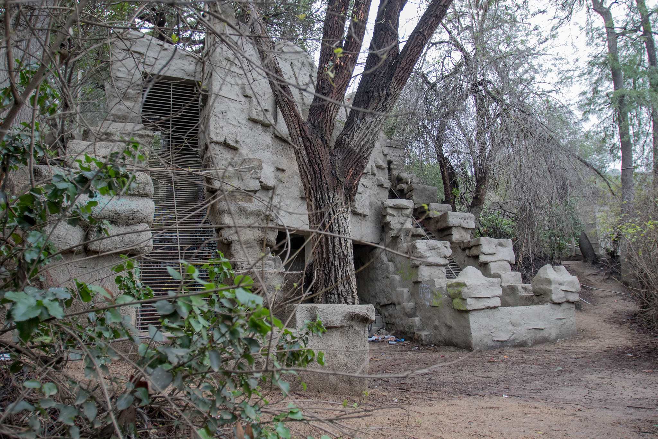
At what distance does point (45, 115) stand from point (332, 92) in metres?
2.36

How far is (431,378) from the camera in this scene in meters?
3.88

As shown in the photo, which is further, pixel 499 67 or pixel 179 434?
pixel 499 67

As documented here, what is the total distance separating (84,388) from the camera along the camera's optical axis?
4.94ft

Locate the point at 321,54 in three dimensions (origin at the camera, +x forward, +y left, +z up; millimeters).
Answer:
(3951, 74, 1608)

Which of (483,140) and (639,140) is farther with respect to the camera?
(639,140)

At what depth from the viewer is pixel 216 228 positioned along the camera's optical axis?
452cm

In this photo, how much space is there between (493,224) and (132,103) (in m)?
6.60

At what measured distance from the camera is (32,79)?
1.61 meters

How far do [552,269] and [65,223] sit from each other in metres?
5.60

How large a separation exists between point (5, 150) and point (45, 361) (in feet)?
3.14

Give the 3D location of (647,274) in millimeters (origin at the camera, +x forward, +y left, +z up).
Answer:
(4719, -3700, -639)

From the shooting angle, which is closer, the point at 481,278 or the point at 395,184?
the point at 481,278

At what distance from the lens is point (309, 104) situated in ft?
20.2

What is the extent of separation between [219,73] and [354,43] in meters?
2.26

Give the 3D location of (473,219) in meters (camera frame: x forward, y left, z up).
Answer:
(6.68, -2.37, -0.01)

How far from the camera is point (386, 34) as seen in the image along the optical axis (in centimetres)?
415

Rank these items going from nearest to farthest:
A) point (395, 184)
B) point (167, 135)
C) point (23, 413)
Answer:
1. point (23, 413)
2. point (167, 135)
3. point (395, 184)

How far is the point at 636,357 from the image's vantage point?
429 centimetres

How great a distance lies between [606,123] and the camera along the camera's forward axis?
8234mm

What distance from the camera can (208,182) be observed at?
189 inches

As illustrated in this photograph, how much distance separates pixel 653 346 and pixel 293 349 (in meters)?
4.53

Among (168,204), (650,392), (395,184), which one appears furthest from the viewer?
(395,184)
